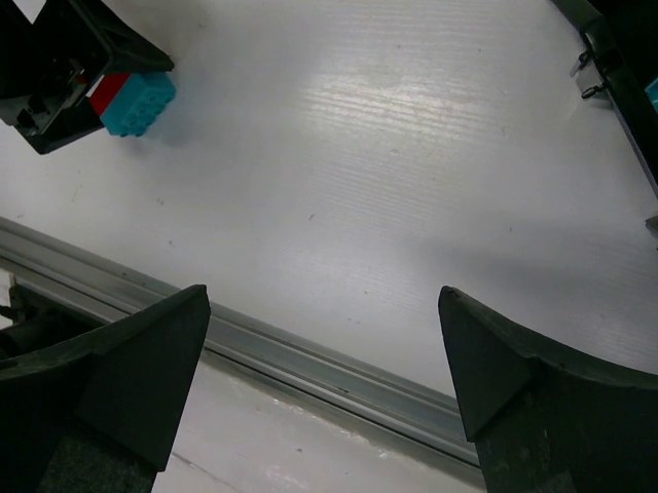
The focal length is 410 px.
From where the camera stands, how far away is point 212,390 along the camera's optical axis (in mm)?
407

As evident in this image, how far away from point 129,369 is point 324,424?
0.298m

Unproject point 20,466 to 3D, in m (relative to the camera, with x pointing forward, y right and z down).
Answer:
(0.065, -0.052, 0.036)

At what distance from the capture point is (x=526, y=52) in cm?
23.6

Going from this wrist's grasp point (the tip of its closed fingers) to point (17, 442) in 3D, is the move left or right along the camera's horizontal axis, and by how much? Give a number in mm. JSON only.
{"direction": "left", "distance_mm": 44}

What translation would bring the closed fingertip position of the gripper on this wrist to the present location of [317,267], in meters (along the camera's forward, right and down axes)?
(0.181, -0.011, 0.000)

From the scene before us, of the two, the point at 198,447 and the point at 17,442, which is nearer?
the point at 17,442

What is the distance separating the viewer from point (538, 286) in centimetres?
26.3

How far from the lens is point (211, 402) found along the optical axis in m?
0.412

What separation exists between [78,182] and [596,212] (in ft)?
1.564

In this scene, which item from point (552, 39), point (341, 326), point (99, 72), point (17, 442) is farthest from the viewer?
point (341, 326)

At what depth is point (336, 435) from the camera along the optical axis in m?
0.355

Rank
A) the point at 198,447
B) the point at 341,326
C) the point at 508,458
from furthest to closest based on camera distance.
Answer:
1. the point at 198,447
2. the point at 341,326
3. the point at 508,458

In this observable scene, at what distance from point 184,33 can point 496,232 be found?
0.293 meters

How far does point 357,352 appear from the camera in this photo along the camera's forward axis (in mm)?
334

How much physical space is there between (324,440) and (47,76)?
0.354 meters

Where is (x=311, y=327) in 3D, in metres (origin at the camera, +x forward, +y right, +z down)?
(0.347, -0.023, 0.072)

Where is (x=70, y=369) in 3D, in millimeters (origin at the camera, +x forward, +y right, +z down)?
(74, -50, 23)

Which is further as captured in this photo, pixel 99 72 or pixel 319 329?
pixel 319 329

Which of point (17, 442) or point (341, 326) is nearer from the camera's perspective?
point (17, 442)

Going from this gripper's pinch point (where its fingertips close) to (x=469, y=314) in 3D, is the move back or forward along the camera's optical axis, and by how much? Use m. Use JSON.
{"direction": "back", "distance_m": 0.034}

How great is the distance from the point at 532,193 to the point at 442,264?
0.245 feet

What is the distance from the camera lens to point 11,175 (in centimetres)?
47.9

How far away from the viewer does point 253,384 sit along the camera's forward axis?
1.268ft

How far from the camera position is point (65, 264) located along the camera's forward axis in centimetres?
48.6

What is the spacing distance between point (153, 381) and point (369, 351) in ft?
0.787

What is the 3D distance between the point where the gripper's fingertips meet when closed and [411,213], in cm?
15.5
